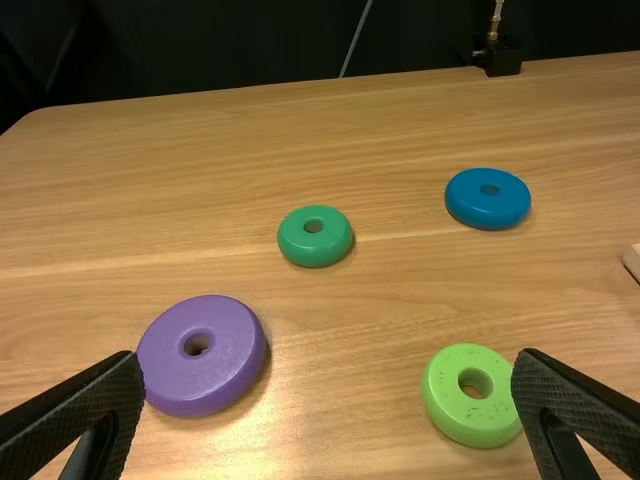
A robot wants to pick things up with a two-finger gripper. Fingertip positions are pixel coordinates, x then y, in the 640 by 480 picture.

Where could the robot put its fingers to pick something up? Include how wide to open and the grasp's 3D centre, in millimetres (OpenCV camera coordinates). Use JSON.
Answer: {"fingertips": [[432, 194], [542, 215]], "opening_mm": 88, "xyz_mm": [135, -28, 327]}

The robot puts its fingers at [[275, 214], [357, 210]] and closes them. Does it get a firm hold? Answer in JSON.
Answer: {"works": false, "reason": "slips"}

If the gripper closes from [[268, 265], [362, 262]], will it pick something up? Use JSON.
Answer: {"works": false, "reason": "slips"}

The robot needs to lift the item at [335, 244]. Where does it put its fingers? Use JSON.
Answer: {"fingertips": [[264, 247], [365, 235]]}

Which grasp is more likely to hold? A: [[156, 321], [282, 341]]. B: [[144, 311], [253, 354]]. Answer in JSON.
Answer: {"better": "A", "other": "finger_hits_object"}

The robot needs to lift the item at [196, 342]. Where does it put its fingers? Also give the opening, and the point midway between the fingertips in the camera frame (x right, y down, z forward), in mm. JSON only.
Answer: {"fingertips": [[138, 393], [274, 318]], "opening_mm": 89, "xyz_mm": [-69, 71, 239]}

